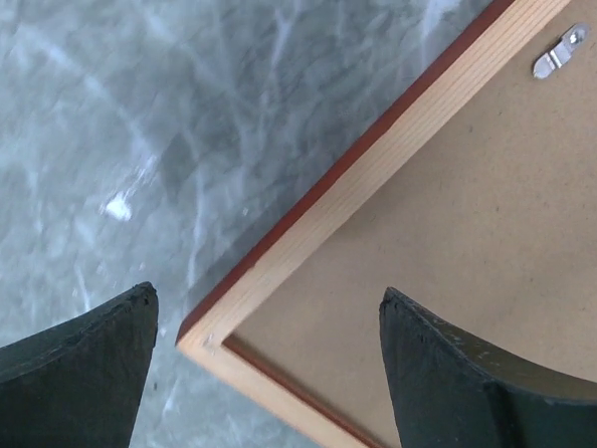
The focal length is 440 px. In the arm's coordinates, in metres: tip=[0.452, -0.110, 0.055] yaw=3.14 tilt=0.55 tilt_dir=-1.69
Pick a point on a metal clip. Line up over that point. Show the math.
Metal clip: pixel (555, 59)
Going straight down, the gripper lands at: (266, 266)
Offset right in the image ≈ 0.106 m
Offset up in the image ≈ 0.078 m
Image right, in the arm's axes = (cos(yaw), sin(yaw)) = (cos(3.14), sin(3.14)) = (-1.000, 0.002)
Image up, in the arm's axes = (-sin(yaw), cos(yaw)) = (-0.002, -1.000)
Move = offset right * image right + offset up * image up = 0.106 * (-1.000, 0.002) + 0.078 * (-0.002, -1.000) = (-0.106, -0.078) m
New position = tip + move = (0.452, -0.110) + (-0.106, -0.078) = (0.346, -0.188) m
Distance to move = sqrt((-0.106)^2 + (-0.078)^2) = 0.132 m
Lined up already (within 0.02 m)? 0.132 >= 0.02, so no
